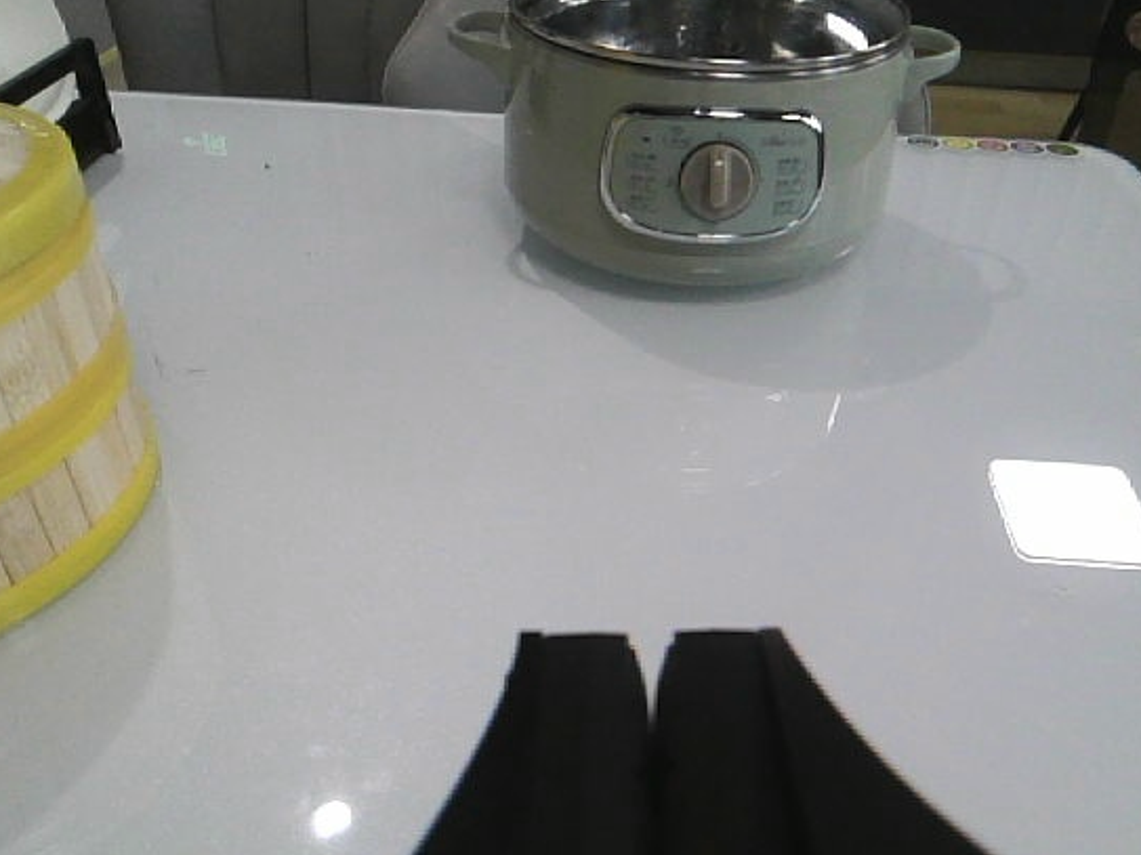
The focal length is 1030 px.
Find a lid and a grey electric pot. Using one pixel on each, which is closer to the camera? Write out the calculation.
Lid: at (742, 43), depth ≈ 62.7 cm
Grey electric pot: at (700, 108), depth ≈ 53.7 cm
Depths: 53.7 < 62.7
Closer to the camera: grey electric pot
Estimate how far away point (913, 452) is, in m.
0.507
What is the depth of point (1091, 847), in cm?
34.3
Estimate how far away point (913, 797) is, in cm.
8.5
